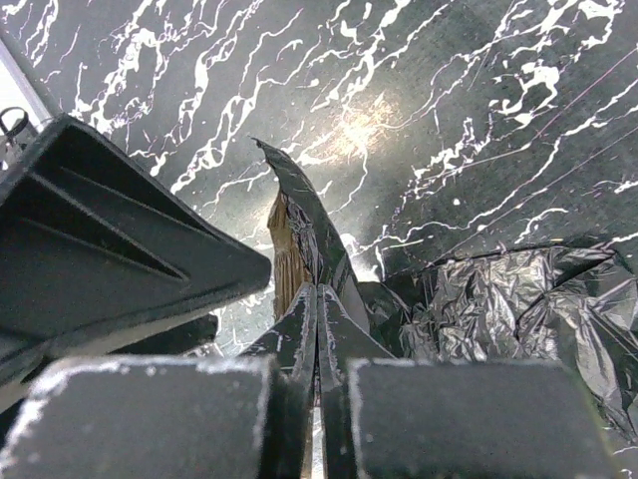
closer to camera: the spot at pixel (x=70, y=252) or the spot at pixel (x=327, y=110)? Answer in a sentence.

Of the spot at pixel (x=70, y=252) and the spot at pixel (x=327, y=110), the one in front from the camera's view is the spot at pixel (x=70, y=252).

Could you estimate how far the spot at pixel (x=221, y=42) is from the camera? Answer in a sentence.

From the look of it, the spot at pixel (x=221, y=42) is 0.363 m from the camera.

I'd like to know the distance between the spot at pixel (x=328, y=78) and the spot at pixel (x=327, y=110). Answer in a sentence.

As the crow flies, the spot at pixel (x=328, y=78) to the spot at pixel (x=327, y=110) is 0.026 m.

the depth at the spot at pixel (x=484, y=307)? Answer in a sentence.

The depth of the spot at pixel (x=484, y=307) is 0.307 m.

what is distance between the spot at pixel (x=459, y=280) and the spot at pixel (x=70, y=252)
Answer in a sentence.

The spot at pixel (x=70, y=252) lies at a distance from the spot at pixel (x=459, y=280) of about 0.270 m.

How far into the scene is the spot at pixel (x=459, y=280), counting from the camera? Answer in a sentence.

The camera is separated from the spot at pixel (x=459, y=280) by 0.311 m.

Length of the straight line joining the spot at pixel (x=221, y=42) and the spot at pixel (x=484, y=307)? Answer in a sentence.

The Euclidean distance from the spot at pixel (x=221, y=42) to the spot at pixel (x=484, y=307) measures 0.331 m.

What is the depth value of the spot at pixel (x=328, y=78)? Answer in a sentence.

From the lens, the spot at pixel (x=328, y=78) is about 0.328 m away.

